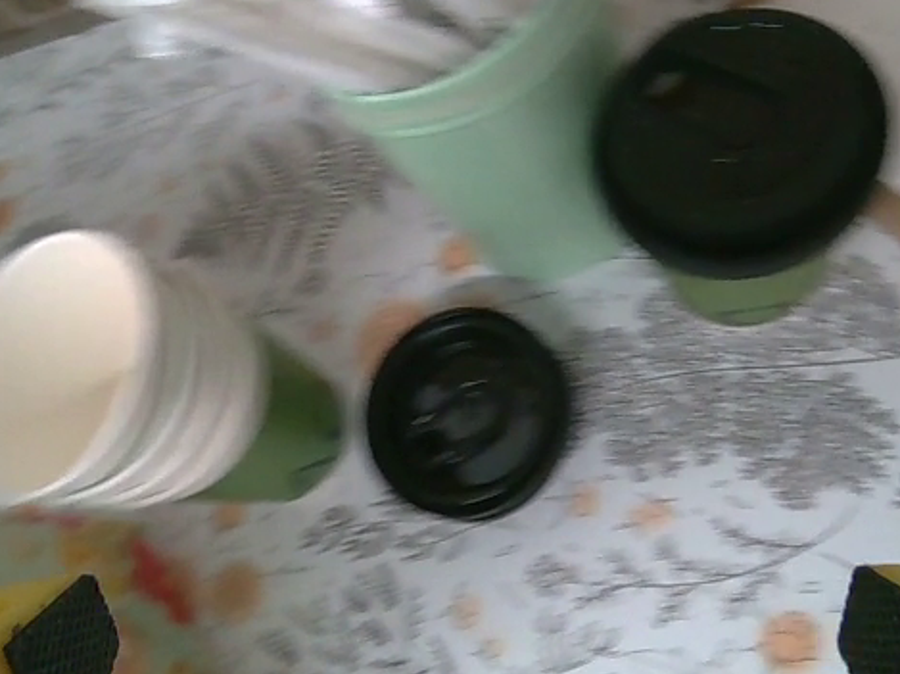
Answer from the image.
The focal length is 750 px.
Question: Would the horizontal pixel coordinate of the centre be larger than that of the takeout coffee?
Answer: No.

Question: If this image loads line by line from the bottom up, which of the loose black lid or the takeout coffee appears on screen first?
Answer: The loose black lid.

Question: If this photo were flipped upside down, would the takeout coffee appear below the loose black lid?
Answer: Yes.

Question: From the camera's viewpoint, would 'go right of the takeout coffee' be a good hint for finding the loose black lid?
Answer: No.

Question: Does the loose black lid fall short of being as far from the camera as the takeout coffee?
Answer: No.

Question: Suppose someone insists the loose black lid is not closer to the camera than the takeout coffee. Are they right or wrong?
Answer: Right.

